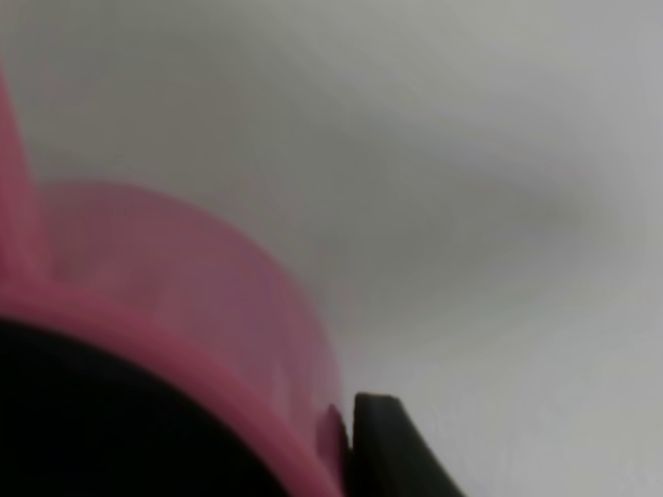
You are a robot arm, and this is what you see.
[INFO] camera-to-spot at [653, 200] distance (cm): 18.7
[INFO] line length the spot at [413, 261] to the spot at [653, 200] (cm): 5.6
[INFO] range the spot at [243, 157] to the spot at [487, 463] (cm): 8.9
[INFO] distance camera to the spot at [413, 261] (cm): 18.6
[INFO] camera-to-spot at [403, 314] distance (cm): 18.5
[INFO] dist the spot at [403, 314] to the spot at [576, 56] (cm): 7.1
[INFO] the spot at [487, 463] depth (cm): 18.3
